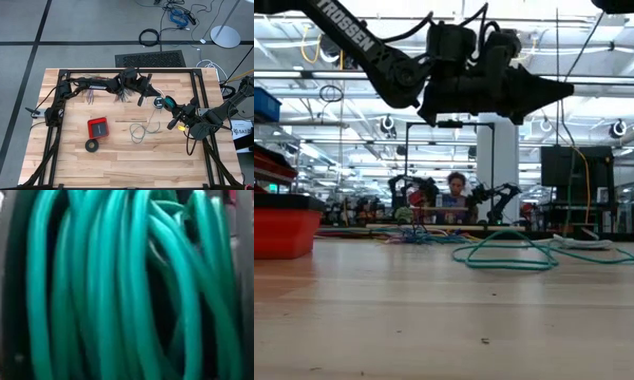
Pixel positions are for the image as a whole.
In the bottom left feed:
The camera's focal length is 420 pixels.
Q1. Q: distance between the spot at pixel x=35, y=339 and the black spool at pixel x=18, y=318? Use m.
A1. It comes to 0.006 m.

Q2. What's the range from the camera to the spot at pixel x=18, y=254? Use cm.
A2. It's about 9.3 cm away.

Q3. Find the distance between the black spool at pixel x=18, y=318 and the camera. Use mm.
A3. Maybe 92 mm.

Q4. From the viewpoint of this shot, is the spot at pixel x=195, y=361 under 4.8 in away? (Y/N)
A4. Y

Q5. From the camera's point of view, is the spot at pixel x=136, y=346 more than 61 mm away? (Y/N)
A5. Y

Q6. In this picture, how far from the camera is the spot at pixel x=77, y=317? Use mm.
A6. That's 95 mm.

